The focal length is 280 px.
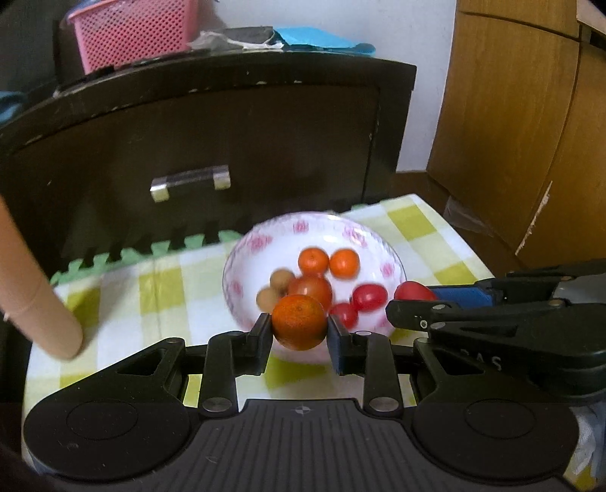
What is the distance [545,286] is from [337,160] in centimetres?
28.3

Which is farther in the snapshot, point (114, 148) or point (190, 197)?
point (190, 197)

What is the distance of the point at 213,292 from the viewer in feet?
0.968

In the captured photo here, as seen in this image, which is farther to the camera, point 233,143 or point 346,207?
point 346,207

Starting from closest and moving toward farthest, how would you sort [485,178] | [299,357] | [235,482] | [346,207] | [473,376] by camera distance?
[235,482]
[473,376]
[299,357]
[346,207]
[485,178]

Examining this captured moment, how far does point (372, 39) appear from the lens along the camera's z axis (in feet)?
1.866

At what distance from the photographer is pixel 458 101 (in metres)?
0.669

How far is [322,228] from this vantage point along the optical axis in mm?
336

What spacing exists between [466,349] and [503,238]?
742mm

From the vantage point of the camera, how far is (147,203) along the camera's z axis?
0.298m

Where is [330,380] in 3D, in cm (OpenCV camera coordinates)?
(2.5, 11.1, 23.6)

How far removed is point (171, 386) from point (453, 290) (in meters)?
0.170

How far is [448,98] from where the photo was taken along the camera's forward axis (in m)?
0.705

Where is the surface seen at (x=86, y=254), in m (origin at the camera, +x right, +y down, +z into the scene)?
(-0.296, -0.003, 0.307)

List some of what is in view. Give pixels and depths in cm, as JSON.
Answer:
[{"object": "wooden wardrobe", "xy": [530, 132], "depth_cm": 46.9}, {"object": "white flowered bowl", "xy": [261, 246], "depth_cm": 31.6}, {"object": "tomato", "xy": [413, 291], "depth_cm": 17.4}]

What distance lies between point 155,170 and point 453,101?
841 mm

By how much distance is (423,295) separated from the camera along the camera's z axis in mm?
171

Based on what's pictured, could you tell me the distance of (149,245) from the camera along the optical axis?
13.18 inches
